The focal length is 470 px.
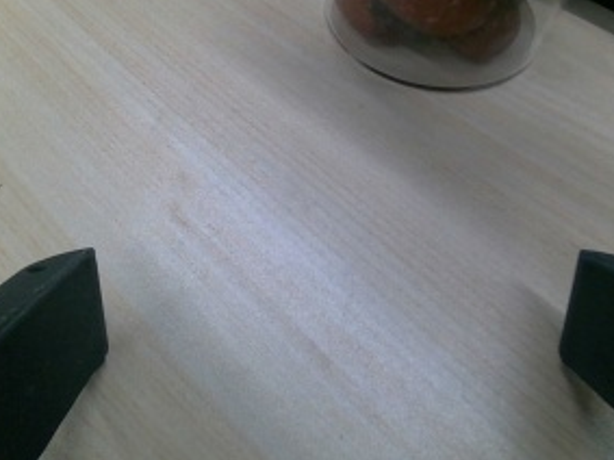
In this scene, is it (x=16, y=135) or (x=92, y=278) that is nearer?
(x=92, y=278)

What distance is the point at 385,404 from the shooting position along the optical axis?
9.2 centimetres

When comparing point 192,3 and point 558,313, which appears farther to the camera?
point 192,3

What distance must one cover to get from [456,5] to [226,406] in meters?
0.10

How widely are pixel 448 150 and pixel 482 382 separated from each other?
0.188 feet

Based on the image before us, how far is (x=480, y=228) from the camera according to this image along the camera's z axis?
4.39 inches

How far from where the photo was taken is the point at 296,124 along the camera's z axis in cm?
12.4

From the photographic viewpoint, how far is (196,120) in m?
0.12

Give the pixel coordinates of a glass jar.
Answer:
(445, 27)

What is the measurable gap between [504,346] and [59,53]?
0.458 feet

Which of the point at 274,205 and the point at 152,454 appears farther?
the point at 274,205

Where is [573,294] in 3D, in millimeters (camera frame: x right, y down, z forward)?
(47, 11, 85)

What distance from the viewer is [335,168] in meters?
0.12

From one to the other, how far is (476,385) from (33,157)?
0.12 meters

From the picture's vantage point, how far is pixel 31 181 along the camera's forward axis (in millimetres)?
113

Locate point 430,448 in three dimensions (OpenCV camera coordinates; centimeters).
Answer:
(2.3, 4.1, 8.9)

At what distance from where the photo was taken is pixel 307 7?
145 mm

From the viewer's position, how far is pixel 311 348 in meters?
0.10
